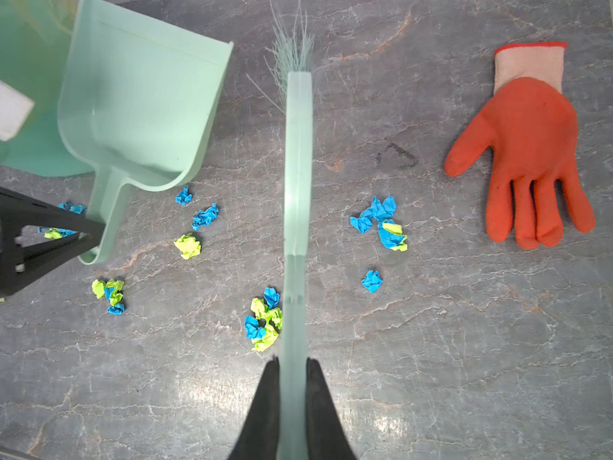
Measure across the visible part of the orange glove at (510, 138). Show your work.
Physical span ~ 22.2 cm
Edges: (496, 51), (529, 249)
Apparent span = sqrt((529 - 496)**2 + (249 - 51)**2) = 201 px
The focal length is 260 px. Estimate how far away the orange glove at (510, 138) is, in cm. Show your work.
Distance = focal length * physical span / apparent span = 260 * 22.2 / 201 = 28.7 cm
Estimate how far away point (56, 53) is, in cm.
29.2
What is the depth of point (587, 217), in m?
0.26
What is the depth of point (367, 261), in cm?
31.8
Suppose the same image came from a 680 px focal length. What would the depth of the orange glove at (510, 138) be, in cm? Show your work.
Distance = focal length * physical span / apparent span = 680 * 22.2 / 201 = 75.1 cm
